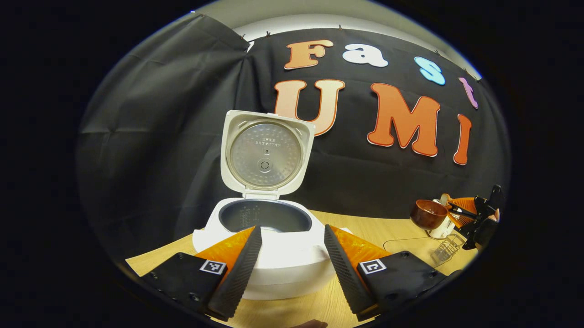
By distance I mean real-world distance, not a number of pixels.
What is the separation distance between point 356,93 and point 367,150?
0.917ft

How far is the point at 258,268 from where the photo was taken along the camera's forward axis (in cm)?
10.8

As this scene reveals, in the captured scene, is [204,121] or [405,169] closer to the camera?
[405,169]

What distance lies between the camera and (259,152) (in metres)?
0.37

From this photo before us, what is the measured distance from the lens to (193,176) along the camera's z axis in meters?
0.58

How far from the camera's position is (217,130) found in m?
0.67

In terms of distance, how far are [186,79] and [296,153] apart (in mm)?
660

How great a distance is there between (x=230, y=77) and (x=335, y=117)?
0.68 metres

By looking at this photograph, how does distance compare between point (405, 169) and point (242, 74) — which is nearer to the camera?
point (405, 169)

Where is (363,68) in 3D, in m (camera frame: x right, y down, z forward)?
(0.331, -0.509, 0.461)

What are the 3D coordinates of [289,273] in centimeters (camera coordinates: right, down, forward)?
(-0.3, 13.3, 11.9)

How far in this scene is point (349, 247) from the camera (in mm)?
95

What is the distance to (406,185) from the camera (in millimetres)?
513

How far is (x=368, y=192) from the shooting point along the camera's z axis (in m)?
0.58

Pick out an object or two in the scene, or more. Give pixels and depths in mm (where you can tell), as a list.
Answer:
- pale wooden table (365, 228): 531 mm
- round bowl (428, 214)
- round metal inner plate (266, 155): 380 mm
- dark grey pot (264, 218): 398 mm
- black cloth wall (159, 136)

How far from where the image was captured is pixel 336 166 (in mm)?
590

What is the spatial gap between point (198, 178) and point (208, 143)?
0.20 metres

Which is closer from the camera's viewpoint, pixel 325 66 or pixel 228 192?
pixel 325 66
